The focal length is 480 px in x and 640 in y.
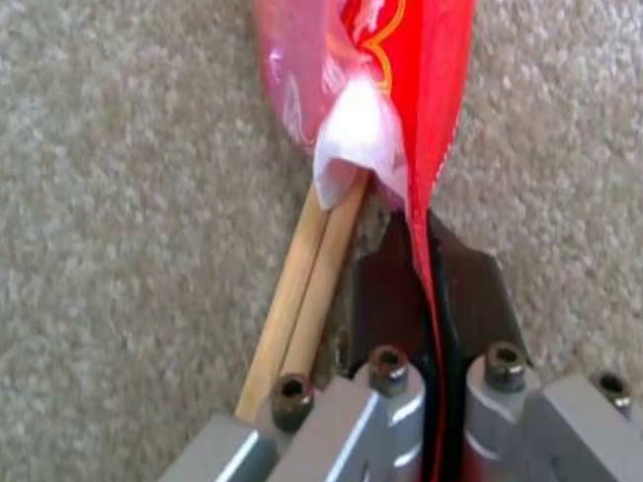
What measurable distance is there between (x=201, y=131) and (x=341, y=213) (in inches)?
2.44

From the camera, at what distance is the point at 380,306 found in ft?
0.365

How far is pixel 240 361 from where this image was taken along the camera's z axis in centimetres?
16.3

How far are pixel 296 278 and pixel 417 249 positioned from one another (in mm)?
50

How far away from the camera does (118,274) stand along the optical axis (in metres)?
0.170

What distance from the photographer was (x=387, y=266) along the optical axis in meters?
0.123

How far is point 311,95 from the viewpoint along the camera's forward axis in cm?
15.1

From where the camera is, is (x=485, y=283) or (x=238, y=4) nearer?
(x=485, y=283)

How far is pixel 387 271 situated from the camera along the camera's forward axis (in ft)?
0.398

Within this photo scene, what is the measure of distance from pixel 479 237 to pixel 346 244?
45 mm

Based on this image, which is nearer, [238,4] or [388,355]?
[388,355]

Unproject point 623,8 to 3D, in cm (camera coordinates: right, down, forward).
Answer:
(11.0, -6.4, 16.2)

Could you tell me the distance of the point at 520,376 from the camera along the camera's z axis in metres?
0.089

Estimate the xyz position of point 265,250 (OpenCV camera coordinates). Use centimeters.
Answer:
(-1.9, 0.2, 17.0)

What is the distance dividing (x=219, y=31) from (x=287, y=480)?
0.501 ft

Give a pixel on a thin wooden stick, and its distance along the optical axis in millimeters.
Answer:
(297,294), 158 millimeters

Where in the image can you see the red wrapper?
[391,39]

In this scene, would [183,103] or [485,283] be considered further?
[183,103]

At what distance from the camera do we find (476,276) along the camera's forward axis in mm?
115
